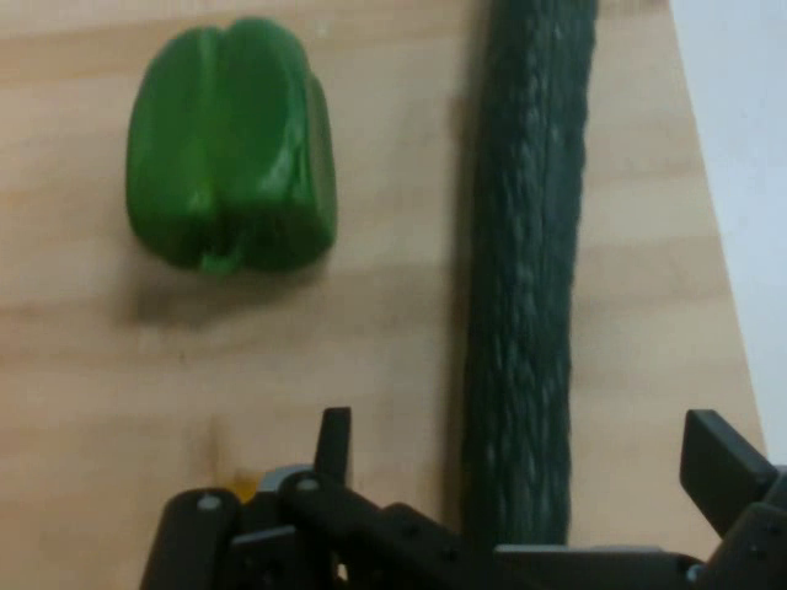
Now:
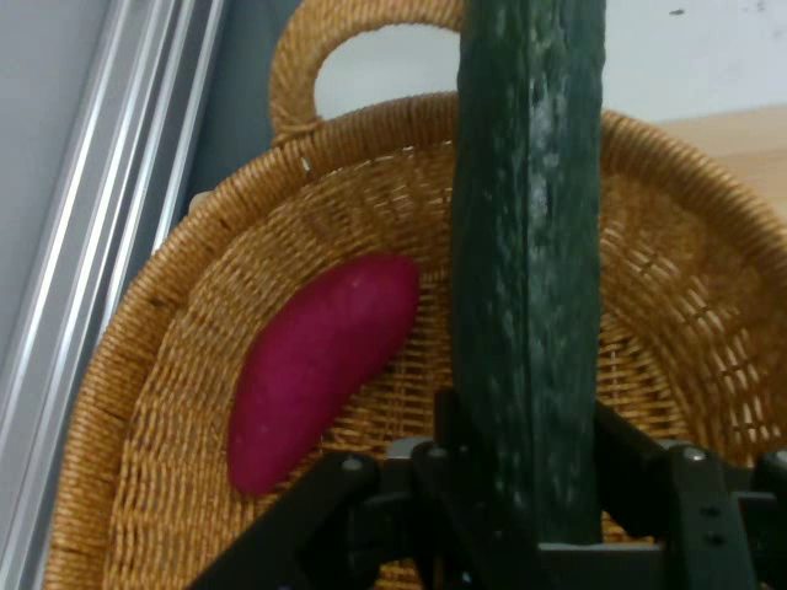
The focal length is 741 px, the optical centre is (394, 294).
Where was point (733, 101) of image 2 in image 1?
out of view
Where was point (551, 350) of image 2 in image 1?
moved
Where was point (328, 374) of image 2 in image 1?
out of view
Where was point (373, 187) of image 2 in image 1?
out of view
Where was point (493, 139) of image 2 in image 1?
moved
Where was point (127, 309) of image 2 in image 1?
out of view
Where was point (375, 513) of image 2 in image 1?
moved
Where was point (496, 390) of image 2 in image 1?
moved
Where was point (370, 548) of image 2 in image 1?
moved
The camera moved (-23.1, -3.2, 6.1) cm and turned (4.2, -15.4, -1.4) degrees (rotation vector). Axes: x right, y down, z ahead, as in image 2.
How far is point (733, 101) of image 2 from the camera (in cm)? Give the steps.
Match in image 1: out of view, so can't triangulate
Depth by eye ≈ 32.7 cm
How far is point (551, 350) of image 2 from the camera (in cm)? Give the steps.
Match in image 1: it moved, so can't triangulate
Depth by eye ≈ 14.7 cm
